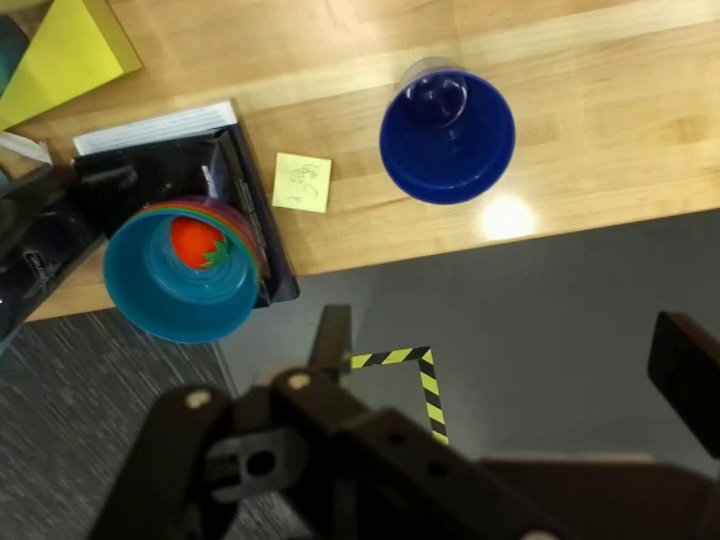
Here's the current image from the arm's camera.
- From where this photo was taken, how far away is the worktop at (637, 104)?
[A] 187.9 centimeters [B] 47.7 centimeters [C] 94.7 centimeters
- [B] 47.7 centimeters
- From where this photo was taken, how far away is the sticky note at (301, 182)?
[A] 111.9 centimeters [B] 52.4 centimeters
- [B] 52.4 centimeters
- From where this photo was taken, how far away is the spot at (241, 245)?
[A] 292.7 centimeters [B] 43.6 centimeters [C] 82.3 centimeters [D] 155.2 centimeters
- [B] 43.6 centimeters
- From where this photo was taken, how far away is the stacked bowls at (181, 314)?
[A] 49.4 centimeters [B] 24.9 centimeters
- [A] 49.4 centimeters
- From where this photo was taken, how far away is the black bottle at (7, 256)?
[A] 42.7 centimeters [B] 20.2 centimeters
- [A] 42.7 centimeters
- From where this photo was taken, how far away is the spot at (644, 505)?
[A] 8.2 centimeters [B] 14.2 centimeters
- [A] 8.2 centimeters
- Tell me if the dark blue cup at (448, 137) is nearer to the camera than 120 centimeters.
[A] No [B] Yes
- [B] Yes
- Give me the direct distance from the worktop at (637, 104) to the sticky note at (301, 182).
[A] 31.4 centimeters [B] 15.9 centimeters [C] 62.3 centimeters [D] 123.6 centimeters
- [A] 31.4 centimeters
